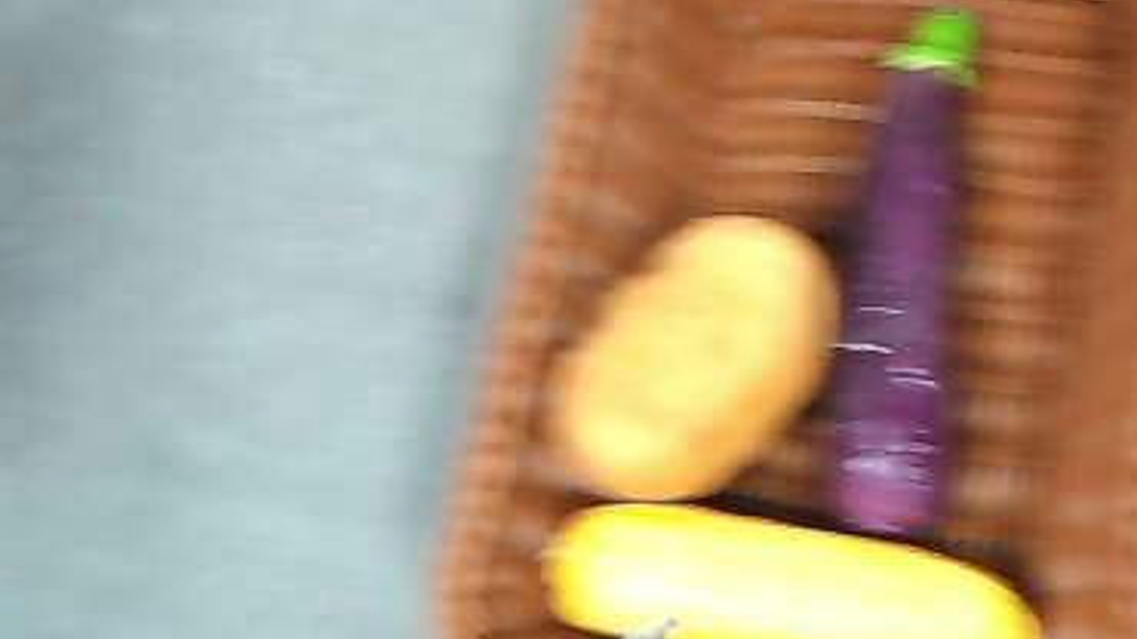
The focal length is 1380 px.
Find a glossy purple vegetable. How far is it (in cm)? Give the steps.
Pixel: (892, 373)
Endpoints: (847, 267), (948, 273)
Apparent size = √((948 − 847)² + (273 − 267)²) = 101 px
Physical size ≈ 2.9 cm
Distance = focal length × physical size ÷ apparent size = 1380 × 2.9 ÷ 101 = 39.6 cm
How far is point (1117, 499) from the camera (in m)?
0.367
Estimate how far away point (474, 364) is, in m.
0.480
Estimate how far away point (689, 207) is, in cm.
47.0
